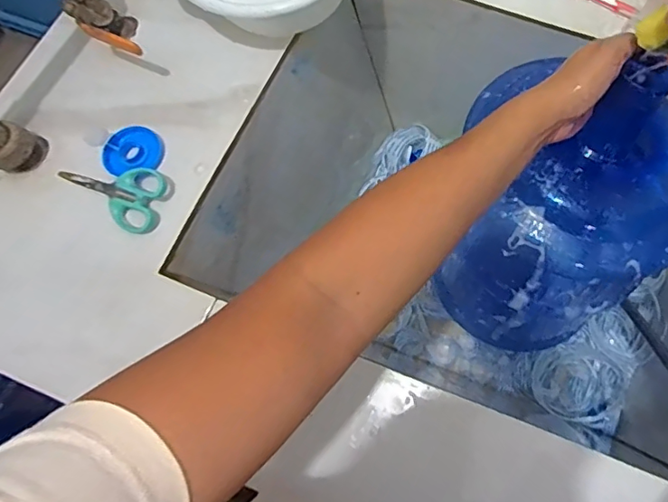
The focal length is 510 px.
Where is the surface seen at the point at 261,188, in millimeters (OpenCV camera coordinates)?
(-80, -77, 647)

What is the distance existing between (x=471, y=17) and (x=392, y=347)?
20.40 inches

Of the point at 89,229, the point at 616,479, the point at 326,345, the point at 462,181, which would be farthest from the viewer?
the point at 89,229

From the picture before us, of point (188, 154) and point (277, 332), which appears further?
point (188, 154)

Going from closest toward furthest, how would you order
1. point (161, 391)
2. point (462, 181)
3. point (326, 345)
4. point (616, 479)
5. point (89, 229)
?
point (161, 391), point (326, 345), point (462, 181), point (616, 479), point (89, 229)

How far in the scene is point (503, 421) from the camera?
446 millimetres

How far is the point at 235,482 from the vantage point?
10.21 inches

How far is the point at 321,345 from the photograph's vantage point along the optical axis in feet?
0.940

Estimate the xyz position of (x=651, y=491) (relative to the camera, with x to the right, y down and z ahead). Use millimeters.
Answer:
(265, 201, 407)

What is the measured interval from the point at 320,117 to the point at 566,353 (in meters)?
0.536

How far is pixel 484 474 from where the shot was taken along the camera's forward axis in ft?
1.454

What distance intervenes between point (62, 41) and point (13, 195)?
0.615ft

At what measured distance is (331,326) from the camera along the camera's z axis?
292 mm

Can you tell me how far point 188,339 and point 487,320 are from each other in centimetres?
46.7

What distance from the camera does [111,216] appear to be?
56.6 centimetres

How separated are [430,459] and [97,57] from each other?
0.555 meters

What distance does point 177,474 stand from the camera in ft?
0.772

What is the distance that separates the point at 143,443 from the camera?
0.230 metres

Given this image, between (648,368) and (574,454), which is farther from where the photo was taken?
(648,368)

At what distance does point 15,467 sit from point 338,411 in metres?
0.291

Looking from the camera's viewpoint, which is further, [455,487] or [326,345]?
[455,487]

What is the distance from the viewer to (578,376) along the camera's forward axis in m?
0.780

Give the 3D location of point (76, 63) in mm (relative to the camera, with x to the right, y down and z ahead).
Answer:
(-279, -213, 630)
